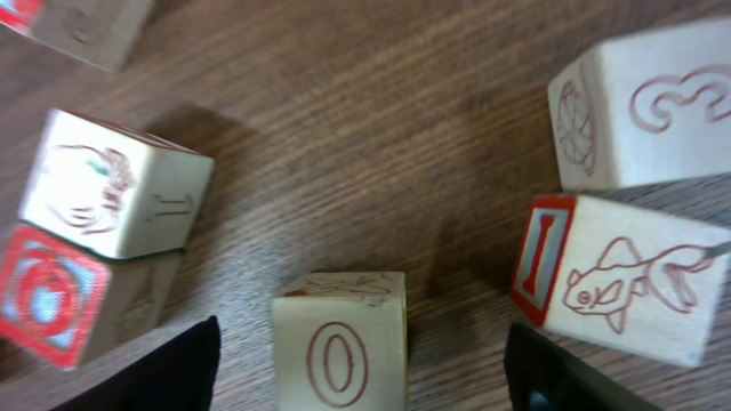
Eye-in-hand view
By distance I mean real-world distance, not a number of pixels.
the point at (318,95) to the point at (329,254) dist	1.9 in
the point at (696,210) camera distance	4.0 in
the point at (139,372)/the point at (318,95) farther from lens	The point at (318,95)
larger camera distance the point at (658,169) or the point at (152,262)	The point at (152,262)
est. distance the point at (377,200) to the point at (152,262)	2.7 in
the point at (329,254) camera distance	4.6 in
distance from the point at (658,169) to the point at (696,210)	1.7 in
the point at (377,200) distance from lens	4.5 in
